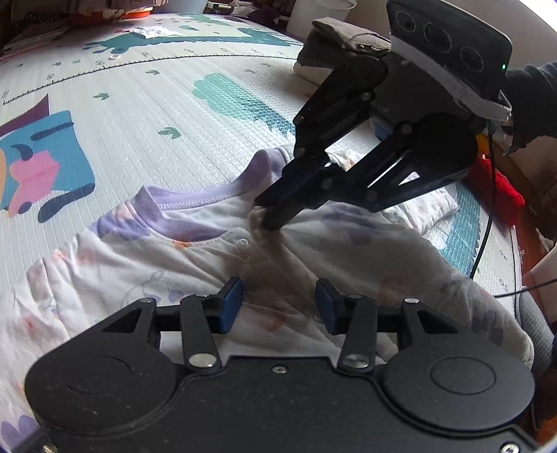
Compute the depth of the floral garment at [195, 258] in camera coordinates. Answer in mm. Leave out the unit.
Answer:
158
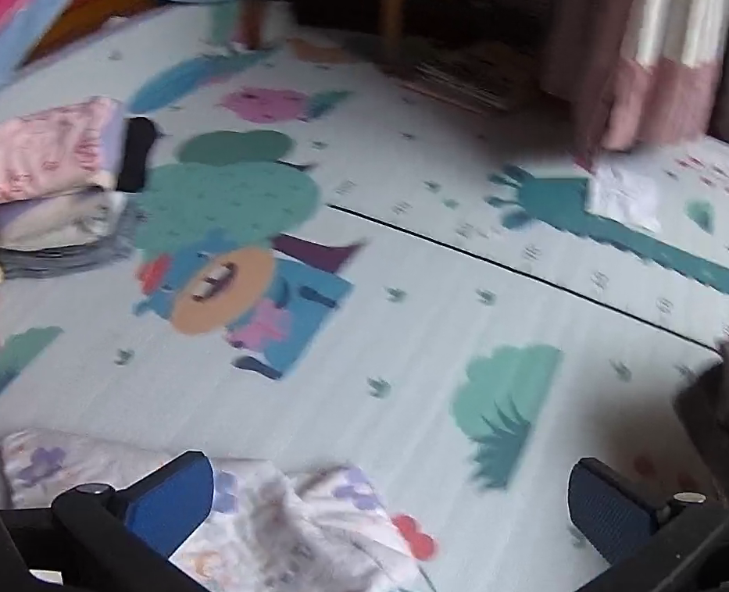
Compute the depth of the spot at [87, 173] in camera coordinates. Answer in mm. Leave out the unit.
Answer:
600
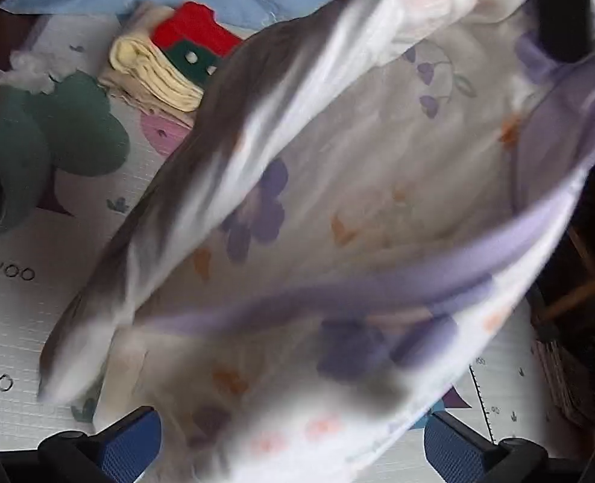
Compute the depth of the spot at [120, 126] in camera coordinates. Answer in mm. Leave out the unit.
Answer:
518
